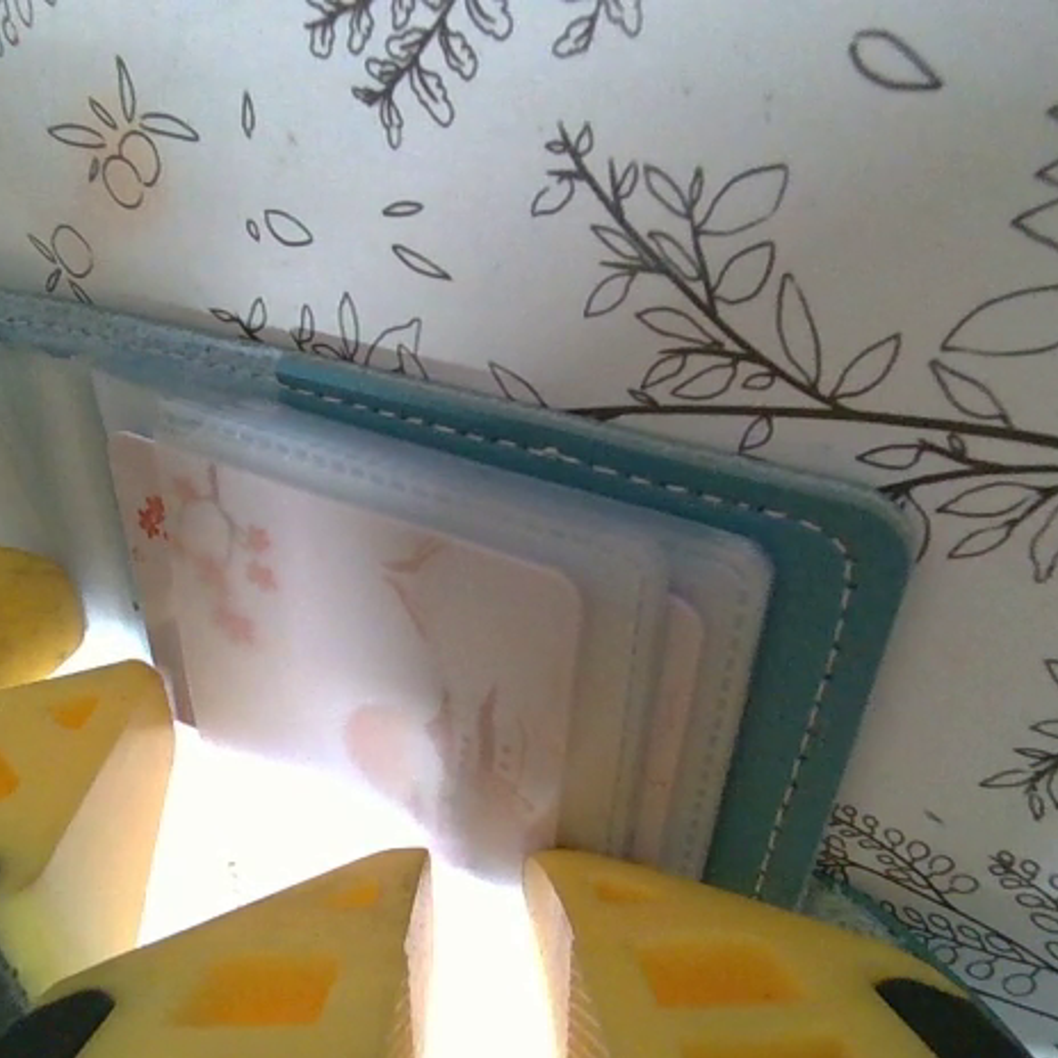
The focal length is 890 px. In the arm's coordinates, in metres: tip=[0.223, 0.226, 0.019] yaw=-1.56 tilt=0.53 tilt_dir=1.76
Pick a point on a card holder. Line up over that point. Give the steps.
Card holder: at (30, 365)
Spot straight below the gripper: (506, 864)
Error right in the image ~ -0.063 m
Error up in the image ~ 0.046 m
Image right, in the arm's axes = (cos(yaw), sin(yaw)) = (cos(-1.56), sin(-1.56)) = (0.011, -1.000)
Image up, in the arm's axes = (-sin(yaw), cos(yaw)) = (1.000, 0.011)
Move = error right * image right + error up * image up = -0.063 * (0.011, -1.000) + 0.046 * (1.000, 0.011) = (0.045, 0.064) m
Target = tip + move = (0.223, 0.226) + (0.045, 0.064) = (0.268, 0.290) m
Distance to move = sqrt(0.045**2 + 0.064**2) = 0.078 m
Lined up to begin with (within 0.02 m)? 0.078 >= 0.02, so no
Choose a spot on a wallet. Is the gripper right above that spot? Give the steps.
Wallet: at (516, 621)
Spot straight below the gripper: (506, 864)
Error right in the image ~ 0.000 m
Error up in the image ~ 0.032 m
Image right, in the arm's axes = (cos(yaw), sin(yaw)) = (cos(-1.56), sin(-1.56)) = (0.011, -1.000)
Image up, in the arm's axes = (-sin(yaw), cos(yaw)) = (1.000, 0.011)
Move = error right * image right + error up * image up = 0.000 * (0.011, -1.000) + 0.032 * (1.000, 0.011) = (0.032, 0.000) m
Target = tip + move = (0.223, 0.226) + (0.032, 0.000) = (0.255, 0.226) m
Distance to move = sqrt(0.032**2 + 0.000**2) = 0.032 m
Lined up (within 0.02 m)? 0.032 >= 0.02, so no
